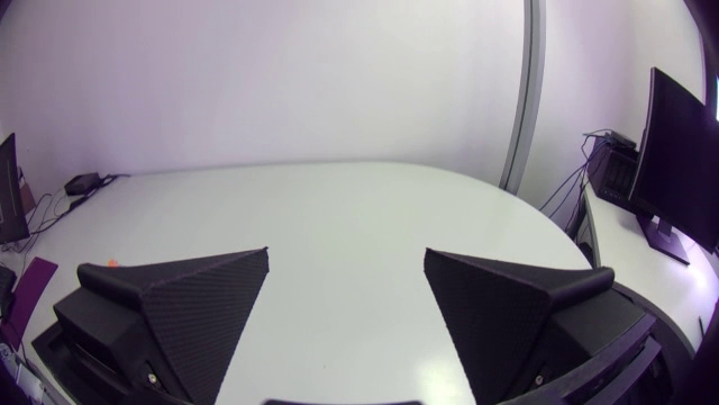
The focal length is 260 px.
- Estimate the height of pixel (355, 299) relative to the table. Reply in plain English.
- It's 0.0 cm up.
